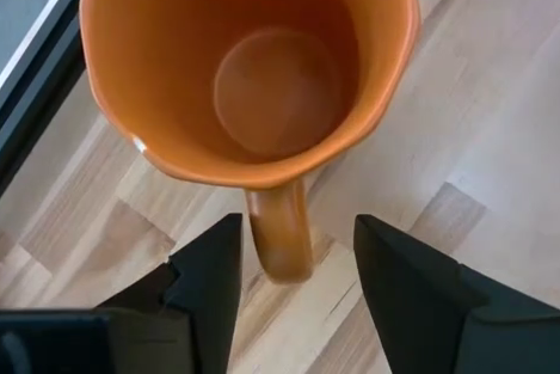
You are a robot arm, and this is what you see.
Aligning with the orange mug at (251, 57). Lateral correction? Vertical correction, in meters?
0.017 m to the left, then 0.038 m up
remaining fingertip advance to the orange mug at (251, 57), in meters?
approximately 0.103 m
